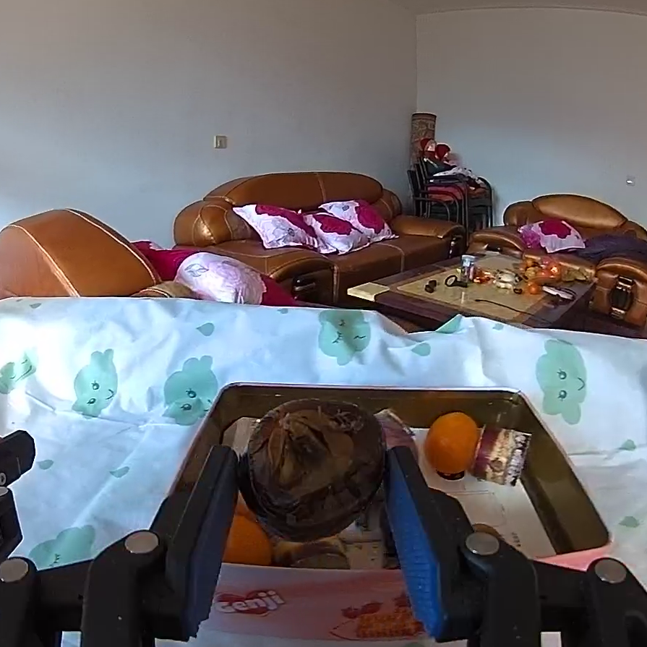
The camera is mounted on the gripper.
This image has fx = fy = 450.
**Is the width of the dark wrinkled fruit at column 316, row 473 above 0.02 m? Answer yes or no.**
Yes.

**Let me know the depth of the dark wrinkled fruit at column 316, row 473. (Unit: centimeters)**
That's 11 cm.

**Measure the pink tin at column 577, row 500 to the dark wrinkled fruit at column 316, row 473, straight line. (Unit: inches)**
I get 6 in.

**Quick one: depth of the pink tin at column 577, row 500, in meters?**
0.18 m.

